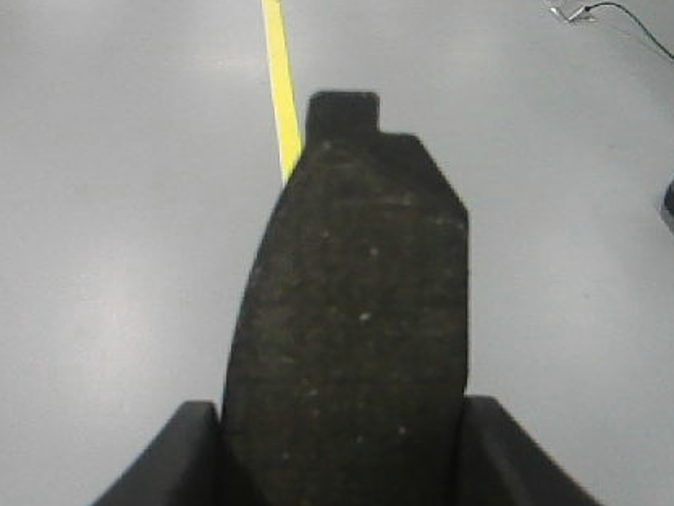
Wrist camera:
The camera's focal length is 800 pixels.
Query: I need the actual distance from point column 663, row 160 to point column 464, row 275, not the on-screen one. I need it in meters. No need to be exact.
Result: Estimated: 1.96 meters.
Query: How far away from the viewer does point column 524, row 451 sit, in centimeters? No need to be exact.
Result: Around 11 centimeters.
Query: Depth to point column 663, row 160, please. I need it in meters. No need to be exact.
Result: Point column 663, row 160 sits about 1.93 meters away.
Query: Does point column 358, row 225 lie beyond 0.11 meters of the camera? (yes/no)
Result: yes
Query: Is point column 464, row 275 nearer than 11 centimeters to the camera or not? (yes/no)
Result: no
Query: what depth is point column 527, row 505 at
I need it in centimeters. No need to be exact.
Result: That's 9 centimeters.
